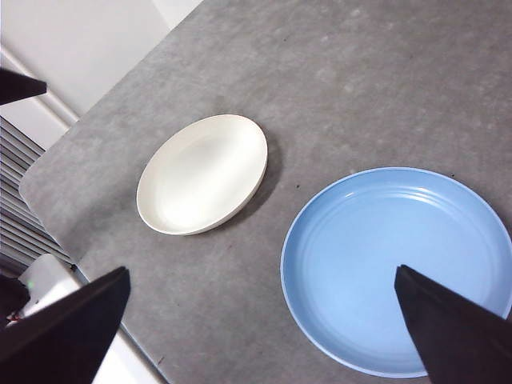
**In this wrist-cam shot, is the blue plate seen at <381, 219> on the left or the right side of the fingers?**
right

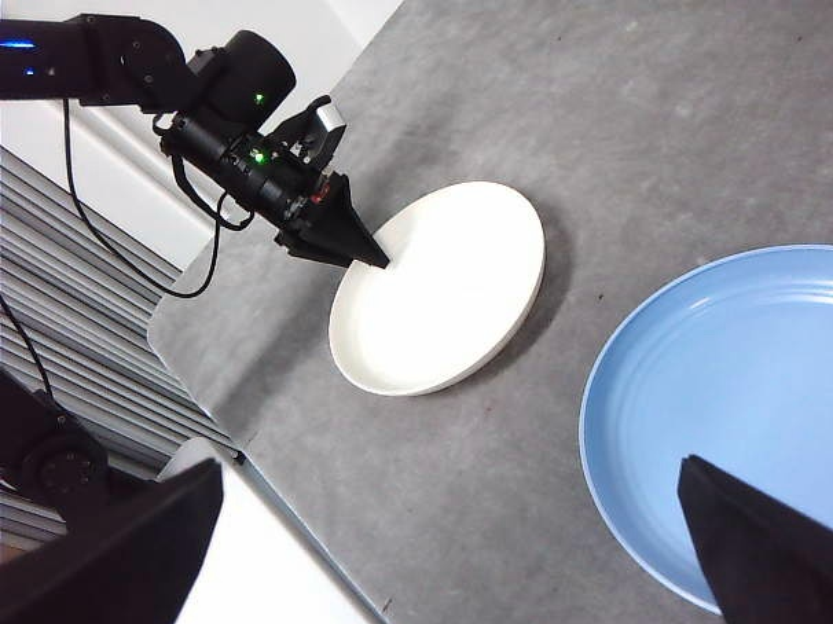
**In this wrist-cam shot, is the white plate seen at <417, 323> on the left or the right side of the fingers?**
left

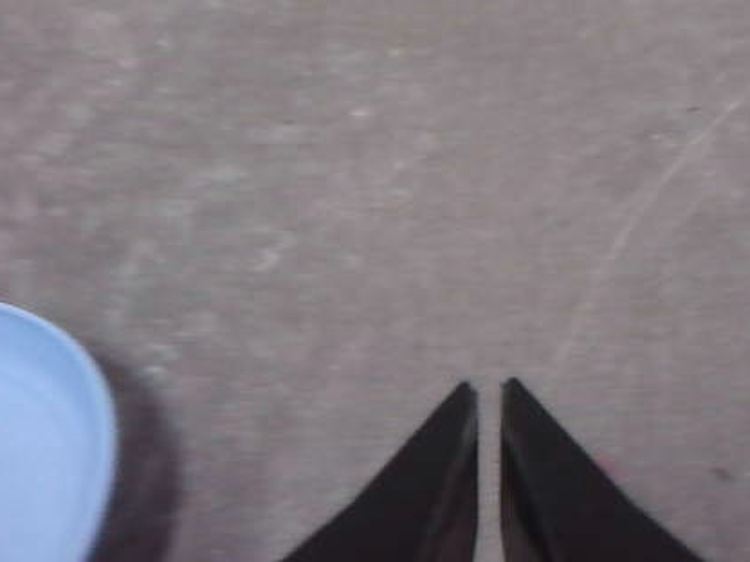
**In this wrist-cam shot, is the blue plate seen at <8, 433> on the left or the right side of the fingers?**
left

